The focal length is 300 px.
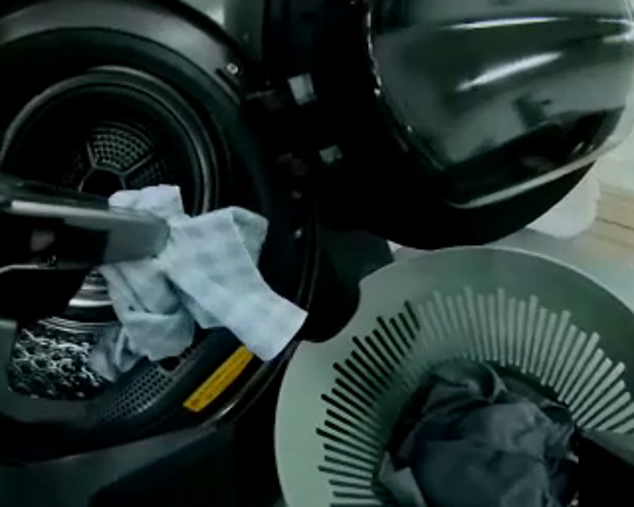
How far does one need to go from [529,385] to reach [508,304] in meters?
0.184

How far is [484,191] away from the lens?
258 mm

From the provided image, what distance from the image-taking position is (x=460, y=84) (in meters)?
0.217

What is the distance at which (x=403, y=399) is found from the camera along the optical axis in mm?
398

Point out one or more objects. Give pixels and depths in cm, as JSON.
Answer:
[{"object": "open door", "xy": [462, 26], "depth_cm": 19.7}, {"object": "dark garment", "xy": [480, 458], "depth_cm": 24.1}]

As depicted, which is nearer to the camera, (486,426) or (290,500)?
(290,500)

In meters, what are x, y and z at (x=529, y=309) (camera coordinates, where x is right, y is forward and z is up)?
(0.242, 0.281, -0.061)

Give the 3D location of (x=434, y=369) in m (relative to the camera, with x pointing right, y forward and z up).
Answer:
(0.178, 0.416, -0.181)

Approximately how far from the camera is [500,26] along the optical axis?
19.6 centimetres

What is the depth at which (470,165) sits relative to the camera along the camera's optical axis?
0.246 metres

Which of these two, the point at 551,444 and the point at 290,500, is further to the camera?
the point at 551,444

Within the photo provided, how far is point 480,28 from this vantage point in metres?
0.197

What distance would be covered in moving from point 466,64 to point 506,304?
0.265m

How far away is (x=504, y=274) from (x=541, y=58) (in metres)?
0.226

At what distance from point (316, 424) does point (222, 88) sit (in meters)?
0.340

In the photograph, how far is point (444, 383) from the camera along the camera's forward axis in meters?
0.377

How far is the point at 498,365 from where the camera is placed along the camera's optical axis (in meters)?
0.392

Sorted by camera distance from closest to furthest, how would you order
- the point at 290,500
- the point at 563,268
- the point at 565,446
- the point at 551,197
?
the point at 290,500
the point at 563,268
the point at 565,446
the point at 551,197
